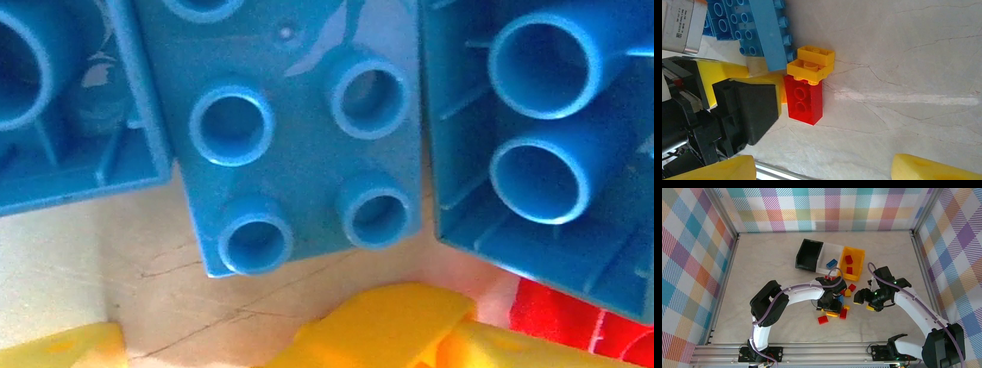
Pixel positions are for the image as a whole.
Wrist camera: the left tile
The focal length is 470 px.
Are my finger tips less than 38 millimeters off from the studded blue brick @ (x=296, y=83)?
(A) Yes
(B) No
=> B
